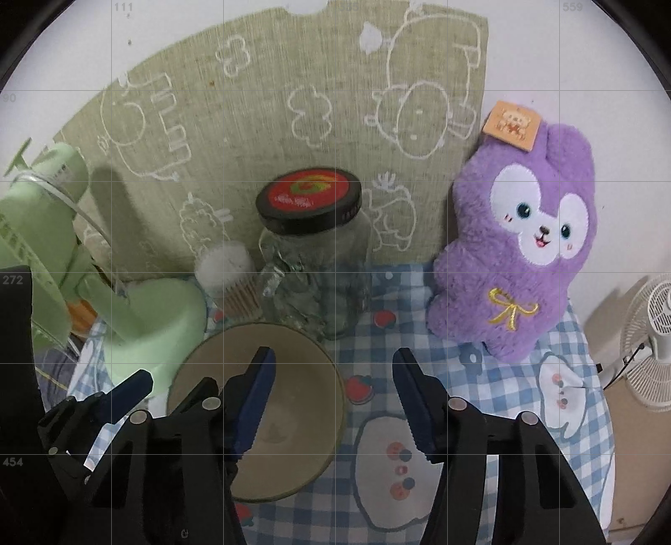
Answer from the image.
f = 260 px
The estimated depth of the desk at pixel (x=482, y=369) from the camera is 8 inches.
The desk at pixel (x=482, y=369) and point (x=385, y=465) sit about 5 inches from each other.
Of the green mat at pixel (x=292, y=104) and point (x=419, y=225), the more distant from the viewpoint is point (x=419, y=225).
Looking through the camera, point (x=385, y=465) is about 7 inches away.
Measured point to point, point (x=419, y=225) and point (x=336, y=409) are 8 inches apart.
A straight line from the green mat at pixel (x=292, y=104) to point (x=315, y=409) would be 9 inches long.
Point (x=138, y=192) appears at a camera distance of 9 inches.
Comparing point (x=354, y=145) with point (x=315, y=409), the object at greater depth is point (x=354, y=145).
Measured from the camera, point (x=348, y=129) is 7 inches away.
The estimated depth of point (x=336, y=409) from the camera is 6 inches.
